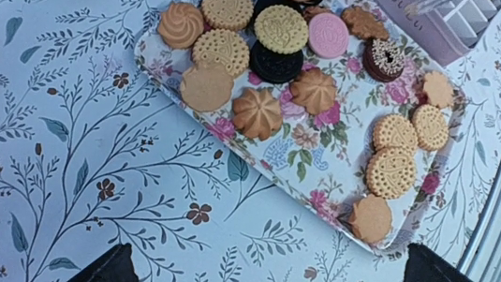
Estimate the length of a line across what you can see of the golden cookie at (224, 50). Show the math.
True span ≈ 4.7 cm
Endpoints: (196, 40), (248, 60)
Span in pixels = √((248 − 196)² + (60 − 40)²) = 56 px
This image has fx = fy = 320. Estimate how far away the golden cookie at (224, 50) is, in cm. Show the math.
Distance from the camera = focal length × true span / span in pixels = 320 × 4.7 / 56 = 26.9 cm
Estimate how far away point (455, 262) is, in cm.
27.1
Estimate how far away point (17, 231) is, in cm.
18.7
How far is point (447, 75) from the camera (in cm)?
31.6
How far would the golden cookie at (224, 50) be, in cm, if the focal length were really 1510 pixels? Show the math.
Distance from the camera = focal length × true span / span in pixels = 1510 × 4.7 / 56 = 126.7 cm
